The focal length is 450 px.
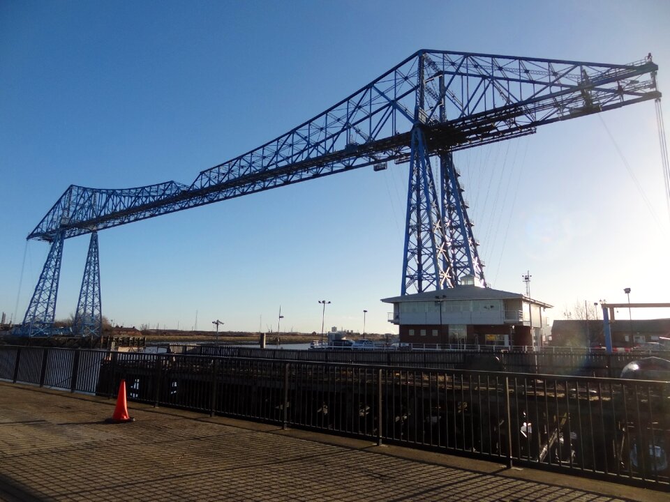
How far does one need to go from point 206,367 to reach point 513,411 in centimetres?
683

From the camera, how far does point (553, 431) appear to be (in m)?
10.5

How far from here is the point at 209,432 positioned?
6.74 m

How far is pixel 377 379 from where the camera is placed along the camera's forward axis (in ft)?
20.9

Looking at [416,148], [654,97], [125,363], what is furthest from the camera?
[416,148]

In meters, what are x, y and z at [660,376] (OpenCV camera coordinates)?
(8.85, 3.41, 12.25)

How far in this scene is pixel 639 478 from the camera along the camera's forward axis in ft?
15.0

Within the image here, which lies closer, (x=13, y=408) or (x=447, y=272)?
(x=13, y=408)

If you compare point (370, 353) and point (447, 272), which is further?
point (447, 272)

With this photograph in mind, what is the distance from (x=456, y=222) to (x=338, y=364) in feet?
120

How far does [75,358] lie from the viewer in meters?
11.0

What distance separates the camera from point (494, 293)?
3588 cm

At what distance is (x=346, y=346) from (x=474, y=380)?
119 ft

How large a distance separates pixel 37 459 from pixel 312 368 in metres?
4.10

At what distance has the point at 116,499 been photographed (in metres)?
4.05

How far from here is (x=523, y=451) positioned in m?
6.82

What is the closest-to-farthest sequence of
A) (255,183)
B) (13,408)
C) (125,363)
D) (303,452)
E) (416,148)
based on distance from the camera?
(303,452), (13,408), (125,363), (416,148), (255,183)

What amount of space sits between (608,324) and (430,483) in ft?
82.9

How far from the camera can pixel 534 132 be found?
35906 millimetres

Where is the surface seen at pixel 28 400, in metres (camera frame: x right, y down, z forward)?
(-6.45, 3.15, 9.48)

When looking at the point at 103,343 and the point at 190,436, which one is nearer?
the point at 190,436

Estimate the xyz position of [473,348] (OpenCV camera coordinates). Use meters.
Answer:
(10.41, 7.32, 33.88)

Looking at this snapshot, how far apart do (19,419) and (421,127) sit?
34.7 m
